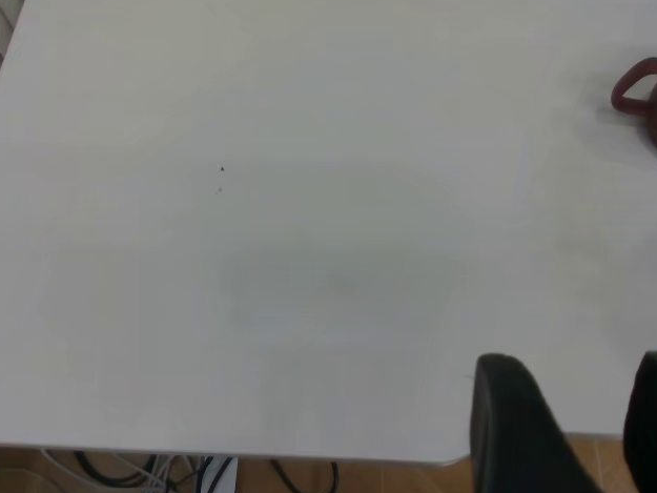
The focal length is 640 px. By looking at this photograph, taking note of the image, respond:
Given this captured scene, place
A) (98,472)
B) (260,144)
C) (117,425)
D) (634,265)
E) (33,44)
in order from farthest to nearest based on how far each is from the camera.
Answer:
(98,472), (33,44), (260,144), (634,265), (117,425)

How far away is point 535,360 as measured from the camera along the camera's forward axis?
0.465m

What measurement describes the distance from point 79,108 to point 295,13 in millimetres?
216

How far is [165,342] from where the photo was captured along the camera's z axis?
470mm

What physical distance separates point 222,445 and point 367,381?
0.109 meters

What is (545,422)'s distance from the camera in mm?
97

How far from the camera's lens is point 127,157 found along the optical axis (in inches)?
21.32

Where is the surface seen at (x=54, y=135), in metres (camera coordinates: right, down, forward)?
(-0.232, -0.094, 0.551)

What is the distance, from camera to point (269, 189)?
528 millimetres

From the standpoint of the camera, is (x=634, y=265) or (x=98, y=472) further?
(x=98, y=472)

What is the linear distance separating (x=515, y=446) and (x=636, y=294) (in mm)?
449

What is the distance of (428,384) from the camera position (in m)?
0.457

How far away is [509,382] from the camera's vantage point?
0.359 ft

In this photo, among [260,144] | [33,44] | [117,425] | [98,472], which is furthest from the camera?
[98,472]

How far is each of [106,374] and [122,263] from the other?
0.087m

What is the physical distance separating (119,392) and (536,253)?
0.327 metres

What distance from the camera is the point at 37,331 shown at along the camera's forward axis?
474 mm

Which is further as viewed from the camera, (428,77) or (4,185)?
(428,77)

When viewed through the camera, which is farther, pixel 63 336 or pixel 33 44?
pixel 33 44

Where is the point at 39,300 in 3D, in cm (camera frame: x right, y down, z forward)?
(-21.5, 4.0, 48.5)

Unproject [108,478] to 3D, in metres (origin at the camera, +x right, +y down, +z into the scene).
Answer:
(-0.381, 0.404, 1.128)

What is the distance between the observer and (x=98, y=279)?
19.39 inches

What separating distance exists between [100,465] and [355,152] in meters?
0.864
